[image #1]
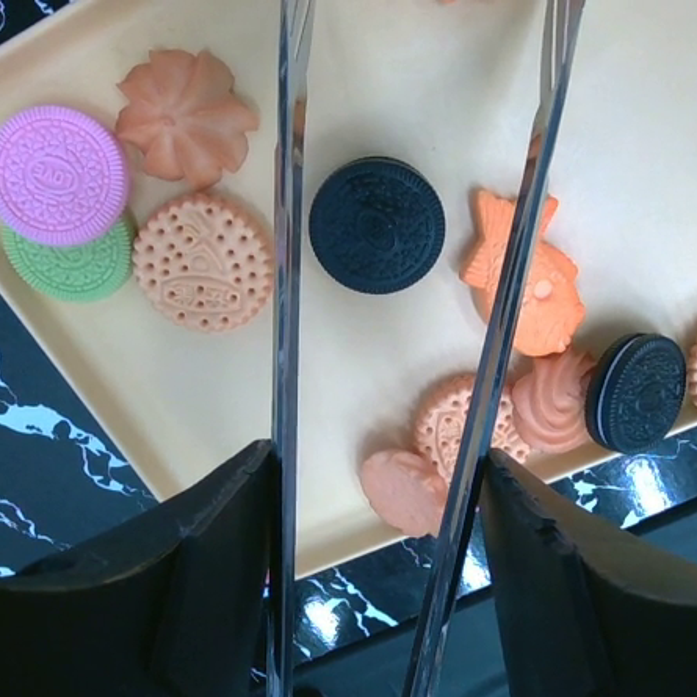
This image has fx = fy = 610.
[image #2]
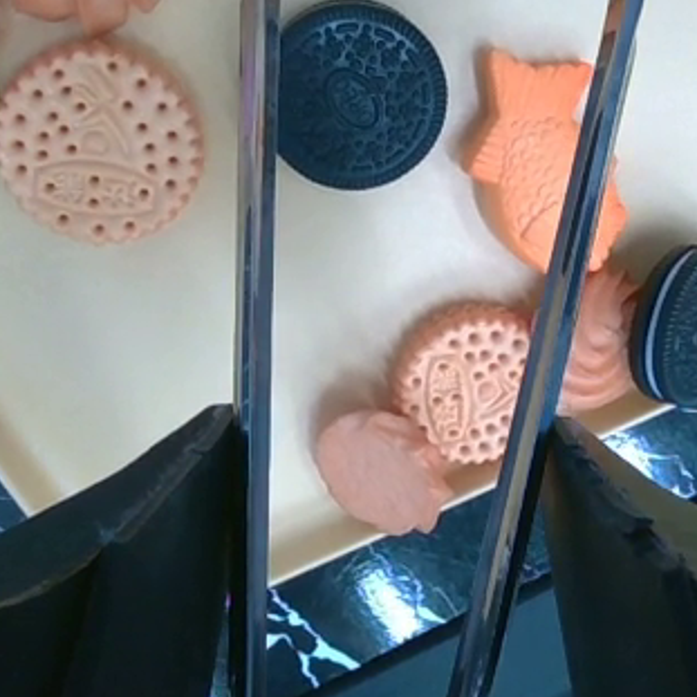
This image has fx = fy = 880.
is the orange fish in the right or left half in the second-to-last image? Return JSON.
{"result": "right"}
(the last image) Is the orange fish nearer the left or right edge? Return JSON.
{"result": "right"}
